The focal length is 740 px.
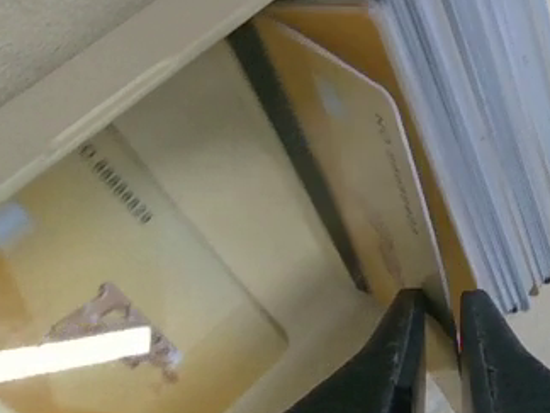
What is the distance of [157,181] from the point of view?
0.17 metres

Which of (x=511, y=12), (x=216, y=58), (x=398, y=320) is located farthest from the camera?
(x=216, y=58)

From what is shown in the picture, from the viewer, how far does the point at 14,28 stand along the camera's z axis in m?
0.16

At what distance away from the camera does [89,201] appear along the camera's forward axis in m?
0.17

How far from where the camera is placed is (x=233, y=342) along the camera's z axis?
194 mm

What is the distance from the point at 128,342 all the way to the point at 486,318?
93 millimetres

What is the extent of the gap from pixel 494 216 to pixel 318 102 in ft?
0.14

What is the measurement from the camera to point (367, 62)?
13.6 cm

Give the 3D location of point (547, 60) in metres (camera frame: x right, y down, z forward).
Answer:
(0.057, -0.031, 0.150)

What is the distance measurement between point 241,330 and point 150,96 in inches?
2.50

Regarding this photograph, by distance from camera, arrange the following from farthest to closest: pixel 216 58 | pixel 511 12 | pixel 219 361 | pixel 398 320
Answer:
pixel 219 361, pixel 216 58, pixel 511 12, pixel 398 320

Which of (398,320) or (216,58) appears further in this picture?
(216,58)

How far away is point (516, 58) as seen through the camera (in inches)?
5.72

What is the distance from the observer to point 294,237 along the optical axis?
0.639ft

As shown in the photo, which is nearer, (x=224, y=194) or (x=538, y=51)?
(x=538, y=51)

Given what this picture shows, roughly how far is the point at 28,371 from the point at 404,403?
108mm

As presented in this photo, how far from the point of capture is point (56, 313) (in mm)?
171

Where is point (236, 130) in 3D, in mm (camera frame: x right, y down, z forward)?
(-8, -18, 180)

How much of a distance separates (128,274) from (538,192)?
0.306 ft

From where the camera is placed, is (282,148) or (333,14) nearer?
(333,14)

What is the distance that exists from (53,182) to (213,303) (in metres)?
0.05

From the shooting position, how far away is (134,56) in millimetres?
150

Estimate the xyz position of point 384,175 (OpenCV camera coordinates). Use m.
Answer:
(0.022, -0.006, 0.148)
